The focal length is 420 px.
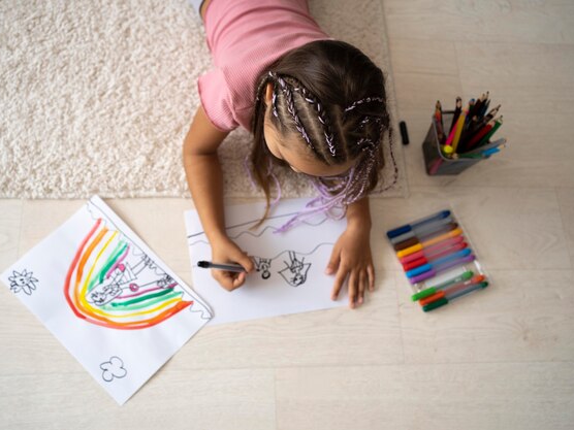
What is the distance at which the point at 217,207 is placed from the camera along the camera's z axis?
2.17 ft

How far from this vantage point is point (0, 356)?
1.98 ft

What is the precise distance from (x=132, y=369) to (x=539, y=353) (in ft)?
2.11

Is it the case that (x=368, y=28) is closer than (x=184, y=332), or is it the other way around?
(x=184, y=332)

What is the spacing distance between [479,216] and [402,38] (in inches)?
15.0

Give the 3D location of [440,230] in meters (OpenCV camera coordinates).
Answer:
(0.26, 0.03, 0.72)

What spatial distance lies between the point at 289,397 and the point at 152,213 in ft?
1.19

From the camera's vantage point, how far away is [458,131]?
66 cm

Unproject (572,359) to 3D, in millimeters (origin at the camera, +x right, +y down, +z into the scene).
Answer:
(463, 235, 691)

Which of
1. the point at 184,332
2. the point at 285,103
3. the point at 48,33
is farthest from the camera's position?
the point at 48,33

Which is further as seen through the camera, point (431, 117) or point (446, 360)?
point (431, 117)

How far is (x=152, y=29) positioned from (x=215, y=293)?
505 mm

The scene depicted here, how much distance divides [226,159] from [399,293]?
368 millimetres

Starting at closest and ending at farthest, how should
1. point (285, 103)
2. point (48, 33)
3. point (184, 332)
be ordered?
point (285, 103) → point (184, 332) → point (48, 33)

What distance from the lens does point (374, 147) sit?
1.65 ft

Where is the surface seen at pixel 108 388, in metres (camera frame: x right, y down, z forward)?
(-0.26, 0.25, 0.60)

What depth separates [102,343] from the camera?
2.03ft

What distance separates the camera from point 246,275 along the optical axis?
66 cm

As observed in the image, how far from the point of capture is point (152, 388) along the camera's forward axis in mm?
610

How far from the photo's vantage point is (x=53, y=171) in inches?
26.8

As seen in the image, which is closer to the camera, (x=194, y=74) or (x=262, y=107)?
(x=262, y=107)

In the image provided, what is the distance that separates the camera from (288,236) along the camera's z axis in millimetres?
693

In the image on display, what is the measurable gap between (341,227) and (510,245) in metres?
0.30
